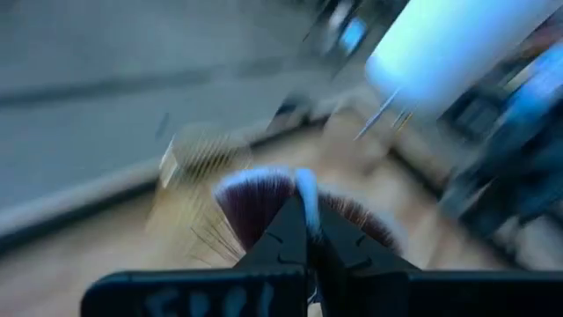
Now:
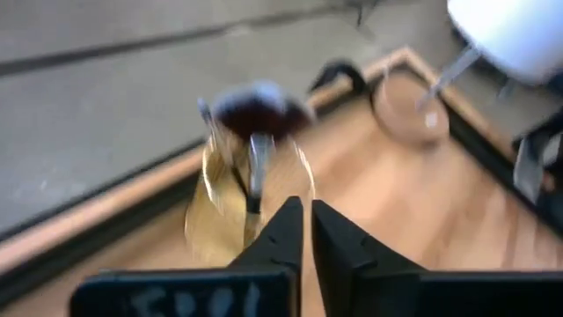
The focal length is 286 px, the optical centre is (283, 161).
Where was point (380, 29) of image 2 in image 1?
[353, 82]
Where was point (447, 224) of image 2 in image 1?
hidden
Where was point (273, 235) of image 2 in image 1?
on the gripper
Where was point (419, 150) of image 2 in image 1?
[359, 175]
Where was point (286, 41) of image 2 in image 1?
[265, 90]
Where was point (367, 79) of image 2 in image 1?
[316, 117]
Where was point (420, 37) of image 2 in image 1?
hidden
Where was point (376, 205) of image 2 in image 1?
hidden
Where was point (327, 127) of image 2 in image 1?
[279, 152]
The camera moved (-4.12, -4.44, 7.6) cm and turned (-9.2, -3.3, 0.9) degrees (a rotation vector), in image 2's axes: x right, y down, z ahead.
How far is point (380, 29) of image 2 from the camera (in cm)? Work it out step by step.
Same point in image 1: (353, 82)
Lens distortion: small
Without the rotation = (353, 82) rotated by (9.2, 3.3, -0.9) degrees = (374, 27)
Parallax in x = 374 − 380 = -6 px, too small to triangulate
Depth ≈ 271.6 cm
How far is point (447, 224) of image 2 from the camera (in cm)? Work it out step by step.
Same point in image 1: hidden, so can't triangulate
Depth ≈ 39.0 cm
